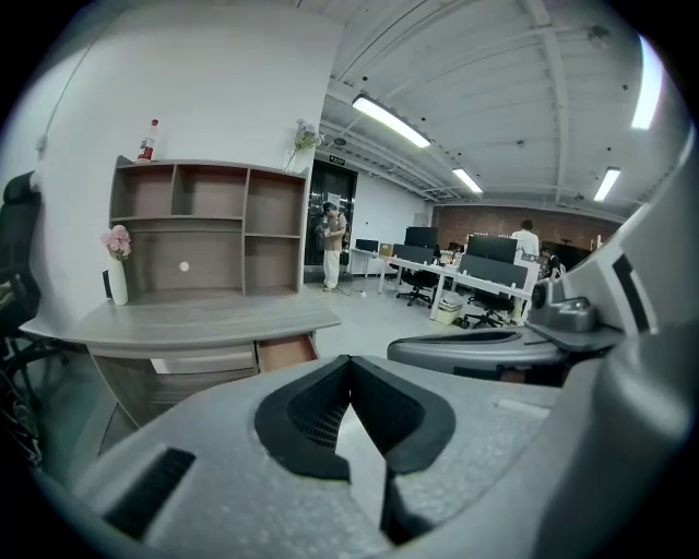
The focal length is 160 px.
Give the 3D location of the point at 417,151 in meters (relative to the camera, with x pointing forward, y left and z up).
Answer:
(2.547, -1.258, 2.402)

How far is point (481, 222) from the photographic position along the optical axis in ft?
12.650

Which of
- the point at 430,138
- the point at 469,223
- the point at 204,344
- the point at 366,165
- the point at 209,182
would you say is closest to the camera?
the point at 204,344

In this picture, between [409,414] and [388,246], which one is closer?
[409,414]

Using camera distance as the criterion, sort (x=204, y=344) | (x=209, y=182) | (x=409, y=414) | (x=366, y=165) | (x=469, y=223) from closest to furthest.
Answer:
(x=409, y=414)
(x=204, y=344)
(x=209, y=182)
(x=366, y=165)
(x=469, y=223)

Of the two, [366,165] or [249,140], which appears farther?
[366,165]

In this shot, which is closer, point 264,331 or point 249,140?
point 264,331

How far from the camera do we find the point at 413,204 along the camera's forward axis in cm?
459.0

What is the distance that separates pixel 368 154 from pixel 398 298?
119.47 inches

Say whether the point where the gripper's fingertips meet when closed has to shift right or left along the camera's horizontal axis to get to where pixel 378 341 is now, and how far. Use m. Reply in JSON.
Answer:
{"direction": "right", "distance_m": 0.282}

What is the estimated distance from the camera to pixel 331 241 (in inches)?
110.82

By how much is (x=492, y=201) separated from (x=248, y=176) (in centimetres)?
547.1

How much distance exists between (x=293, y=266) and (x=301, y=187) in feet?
1.328

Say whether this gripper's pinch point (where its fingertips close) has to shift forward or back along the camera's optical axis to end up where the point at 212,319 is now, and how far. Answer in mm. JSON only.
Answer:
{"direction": "forward", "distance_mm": 332}

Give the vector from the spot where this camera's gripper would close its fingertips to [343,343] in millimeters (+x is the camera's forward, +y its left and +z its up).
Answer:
(1470, 83, -597)

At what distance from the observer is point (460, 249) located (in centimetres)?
327.3

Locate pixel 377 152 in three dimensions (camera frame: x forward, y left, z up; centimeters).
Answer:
(263.3, -49.0, 235.5)

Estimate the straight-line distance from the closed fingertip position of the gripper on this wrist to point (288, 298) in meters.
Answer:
0.664

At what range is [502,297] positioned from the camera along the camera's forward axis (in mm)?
1842

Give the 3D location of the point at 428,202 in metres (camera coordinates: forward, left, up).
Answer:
(4.878, -2.552, 2.496)

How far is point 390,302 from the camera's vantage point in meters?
2.769

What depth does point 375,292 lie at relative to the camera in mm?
3284

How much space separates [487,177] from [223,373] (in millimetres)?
5068

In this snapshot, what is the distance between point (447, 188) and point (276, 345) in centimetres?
499.7

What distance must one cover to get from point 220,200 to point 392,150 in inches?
124.72

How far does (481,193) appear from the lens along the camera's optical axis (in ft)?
11.707

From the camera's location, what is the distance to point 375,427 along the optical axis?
81mm
